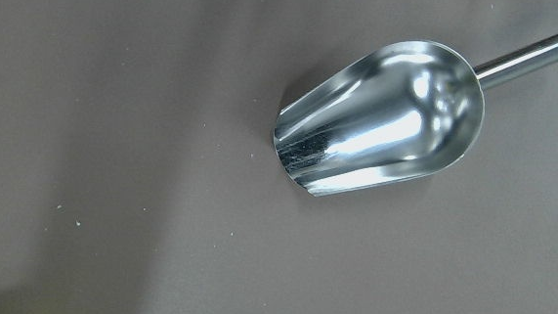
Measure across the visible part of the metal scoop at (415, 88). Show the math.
Real size: about 9.9 cm
Opposite edges: (406, 41), (432, 173)
Size in the image = sqrt((432 - 406)^2 + (173 - 41)^2) = 135 px
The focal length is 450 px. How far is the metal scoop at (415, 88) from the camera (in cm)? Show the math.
Distance = focal length * real size / size in the image = 450 * 9.9 / 135 = 33.0 cm
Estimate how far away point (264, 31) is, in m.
0.347
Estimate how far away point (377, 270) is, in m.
0.355
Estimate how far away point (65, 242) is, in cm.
34.4
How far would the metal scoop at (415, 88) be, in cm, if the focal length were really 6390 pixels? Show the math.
Distance = focal length * real size / size in the image = 6390 * 9.9 / 135 = 468.6 cm
